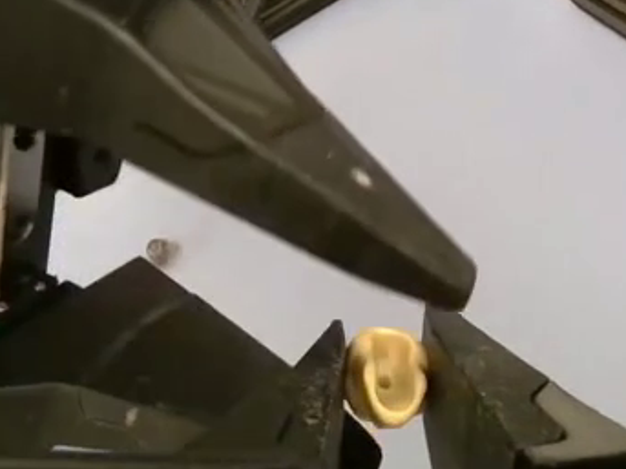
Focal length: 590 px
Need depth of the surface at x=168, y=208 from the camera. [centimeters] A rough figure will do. 46 cm
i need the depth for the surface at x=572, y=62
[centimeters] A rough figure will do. 39 cm
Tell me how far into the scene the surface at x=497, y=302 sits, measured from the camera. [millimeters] 318 mm
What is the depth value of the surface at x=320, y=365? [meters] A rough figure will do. 0.08 m
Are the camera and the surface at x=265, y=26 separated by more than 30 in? no
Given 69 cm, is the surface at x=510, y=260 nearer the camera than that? yes
